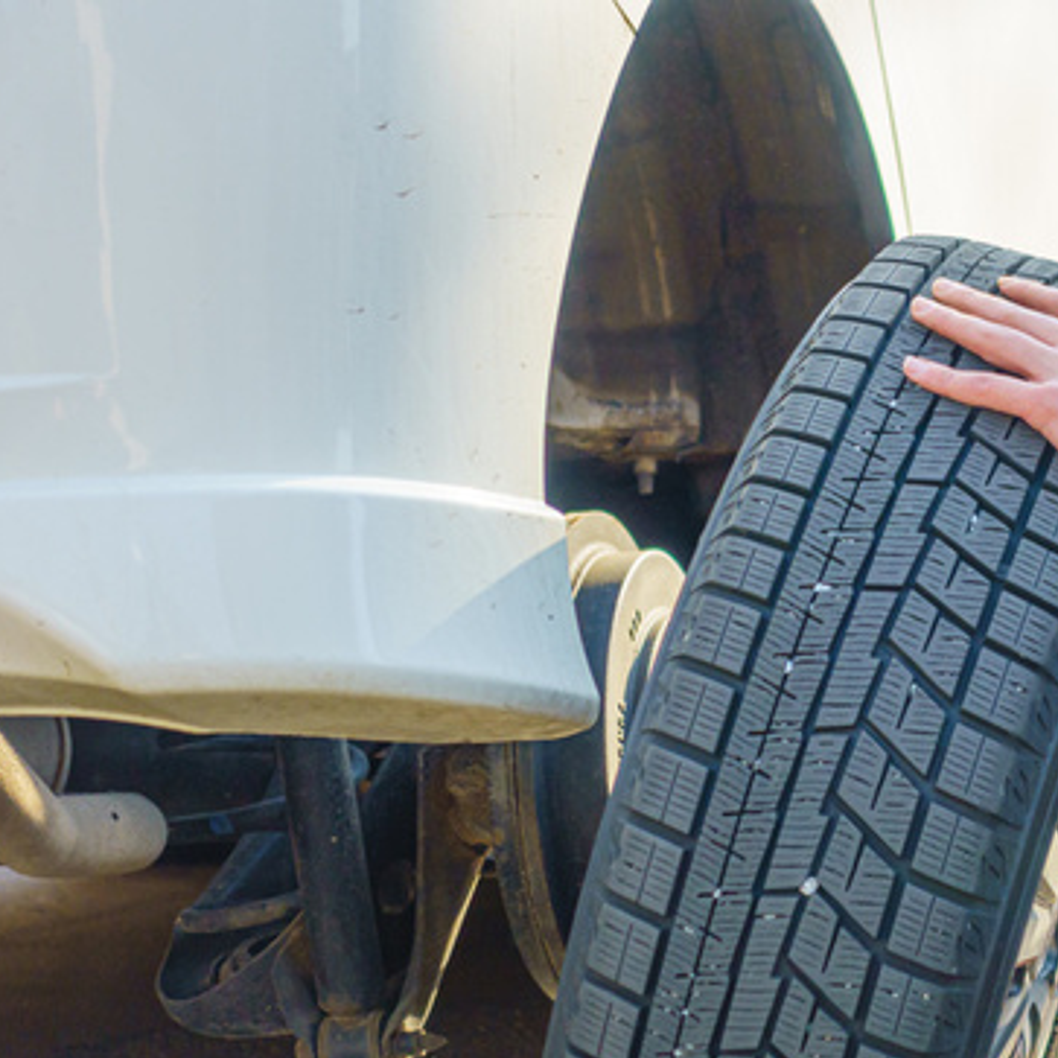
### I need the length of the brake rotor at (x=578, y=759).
approx. 0.27 m

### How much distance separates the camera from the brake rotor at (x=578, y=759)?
approx. 1.70 m

